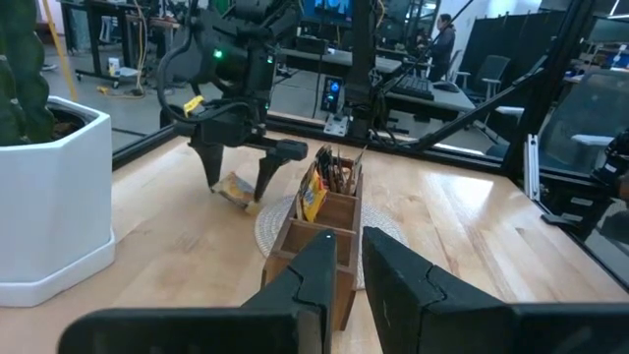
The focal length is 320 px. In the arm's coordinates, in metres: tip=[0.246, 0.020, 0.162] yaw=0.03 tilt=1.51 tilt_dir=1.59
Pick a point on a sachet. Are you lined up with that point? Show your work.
Sachet: at (234, 187)
Where the gripper would land if it went straight down: below the image
Gap right in the image: about -0.104 m
Gap up in the image: about 0.306 m
Image right, in the arm's axes = (cos(yaw), sin(yaw)) = (cos(0.03), sin(0.03)) = (1.000, 0.030)
Image up, in the arm's axes = (-sin(yaw), cos(yaw)) = (-0.030, 1.000)
Move = gap right * image right + gap up * image up = -0.104 * (1.000, 0.030) + 0.306 * (-0.030, 1.000) = (-0.113, 0.303) m
New position = tip + move = (0.246, 0.020) + (-0.113, 0.303) = (0.133, 0.323) m
Length of the move = sqrt((-0.113)^2 + 0.303^2) = 0.323 m
Lined up (within 0.02 m)? 0.323 >= 0.02, so no
